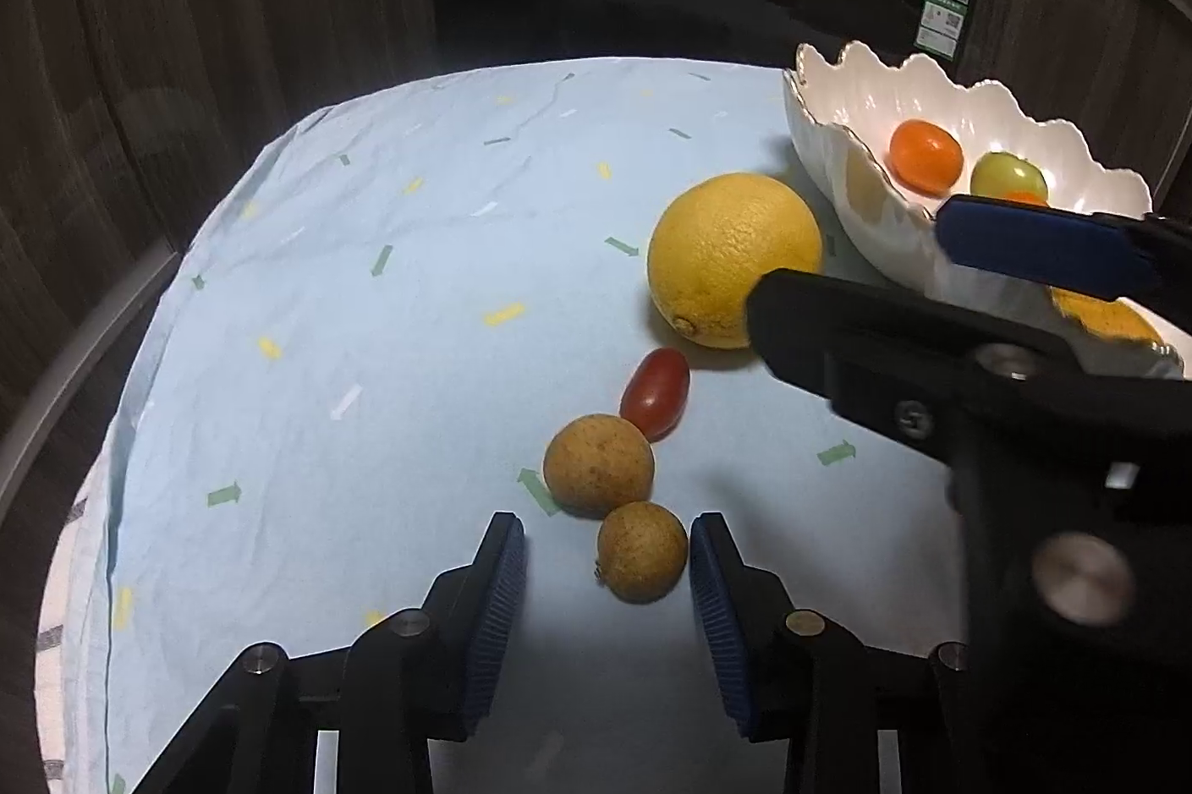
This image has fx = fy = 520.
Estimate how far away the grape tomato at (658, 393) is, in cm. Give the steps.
True span ≈ 1.8 cm
Edge pixels: (630, 378), (685, 407)
Span in the image = √((685 − 630)² + (407 − 378)²) = 62 px
Distance from the camera = focal length × true span / span in the image = 520 × 1.8 / 62 = 15.1 cm
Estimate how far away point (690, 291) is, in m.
0.14
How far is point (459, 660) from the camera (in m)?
0.07
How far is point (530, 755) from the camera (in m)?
0.10
